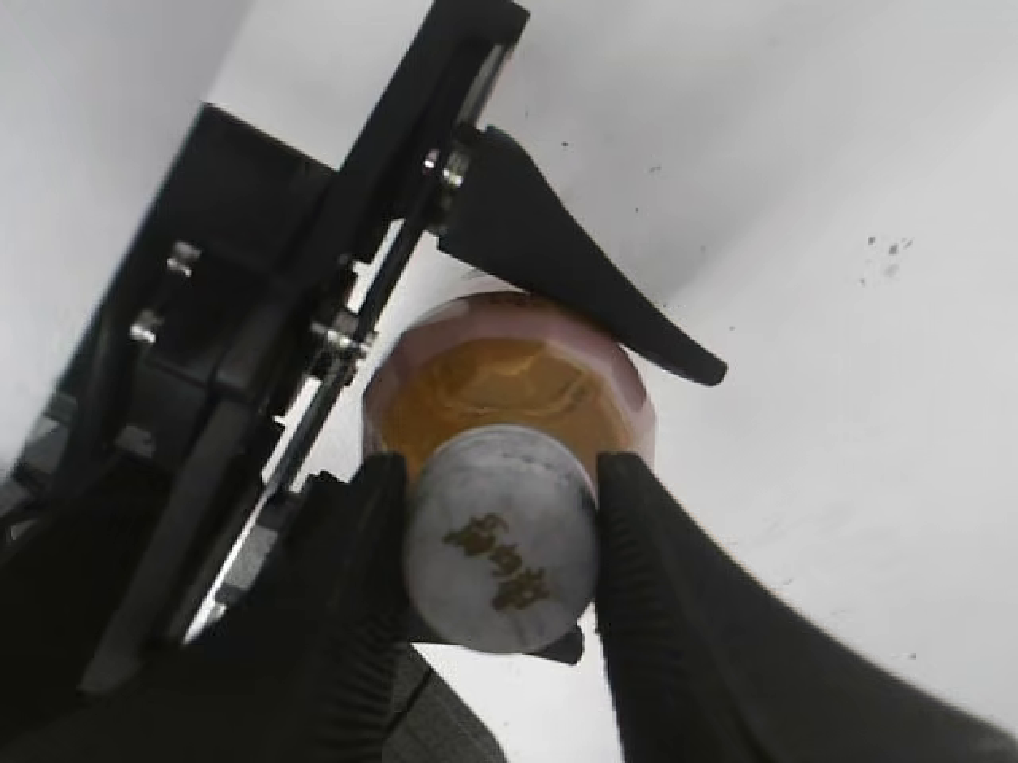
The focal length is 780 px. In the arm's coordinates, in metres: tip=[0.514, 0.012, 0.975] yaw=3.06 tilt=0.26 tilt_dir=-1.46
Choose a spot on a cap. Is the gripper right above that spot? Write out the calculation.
Cap: pixel (501, 550)
Spot straight below the gripper: (505, 515)
Offset right in the picture ≈ 0.000 m
Offset up in the picture ≈ 0.001 m
Picture right, in the arm's axes = (cos(yaw), sin(yaw)) = (cos(3.06), sin(3.06)) = (-0.997, 0.082)
Picture up, in the arm's axes = (-sin(yaw), cos(yaw)) = (-0.082, -0.997)
Move = offset right × picture right + offset up × picture up = 0.000 × (-0.997, 0.082) + 0.001 × (-0.082, -0.997) = (0.000, -0.001) m
New position = tip + move = (0.514, 0.012) + (0.000, -0.001) = (0.514, 0.011) m
Length of the move = √(0.000² + (-0.001)²) = 0.001 m
Lined up (within 0.02 m)? 0.001 < 0.02, so yes
